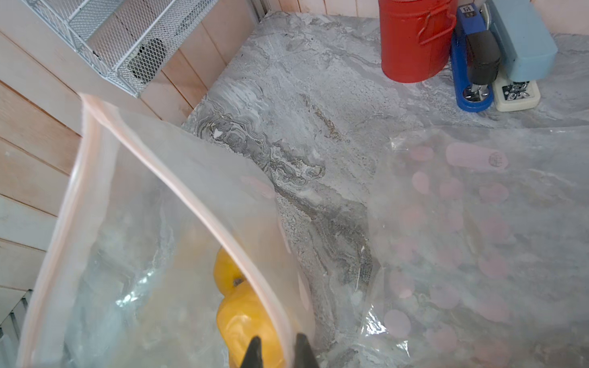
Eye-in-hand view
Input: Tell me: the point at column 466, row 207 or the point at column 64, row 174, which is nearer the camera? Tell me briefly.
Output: The point at column 466, row 207 is nearer.
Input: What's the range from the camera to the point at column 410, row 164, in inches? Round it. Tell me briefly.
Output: It's roughly 14 in from the lens.
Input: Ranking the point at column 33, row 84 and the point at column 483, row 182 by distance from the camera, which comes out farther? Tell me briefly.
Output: The point at column 33, row 84 is the more distant one.
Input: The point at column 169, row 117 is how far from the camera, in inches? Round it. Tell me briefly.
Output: 23 in or so.
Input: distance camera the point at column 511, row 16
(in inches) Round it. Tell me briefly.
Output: 13 in.
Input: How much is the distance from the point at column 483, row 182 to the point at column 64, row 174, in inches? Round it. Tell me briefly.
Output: The distance is about 25 in.
